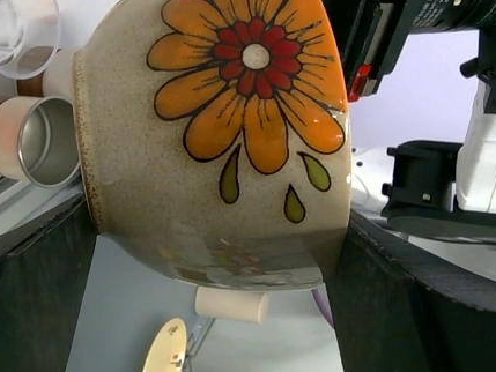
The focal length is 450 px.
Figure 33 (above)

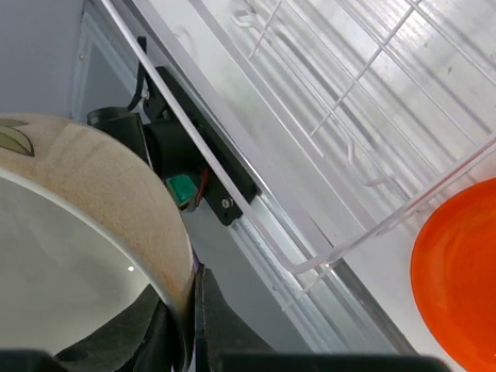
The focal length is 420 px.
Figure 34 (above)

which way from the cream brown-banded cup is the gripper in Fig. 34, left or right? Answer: right
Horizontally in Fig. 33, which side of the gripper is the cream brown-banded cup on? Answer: left
